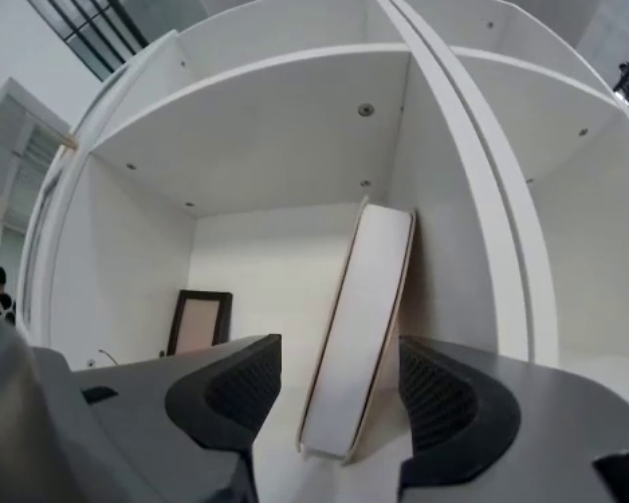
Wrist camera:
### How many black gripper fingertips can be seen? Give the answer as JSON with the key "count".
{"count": 2}

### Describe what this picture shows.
A gripper with two dark, ridged fingertips reaches into a white shelf compartment that holds a pale, book-like object leaning against the right wall and a small dark-framed item at the back left.

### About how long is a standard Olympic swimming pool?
A standard Olympic swimming pool is 50 metres long.

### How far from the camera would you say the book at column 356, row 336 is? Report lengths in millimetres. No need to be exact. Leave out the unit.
140

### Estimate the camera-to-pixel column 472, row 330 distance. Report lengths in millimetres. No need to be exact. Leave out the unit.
76

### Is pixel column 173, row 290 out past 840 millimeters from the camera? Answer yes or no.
No.

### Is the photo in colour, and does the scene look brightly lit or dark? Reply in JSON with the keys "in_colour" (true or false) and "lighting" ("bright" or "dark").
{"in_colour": true, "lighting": "bright"}

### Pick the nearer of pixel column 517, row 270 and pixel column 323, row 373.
pixel column 517, row 270

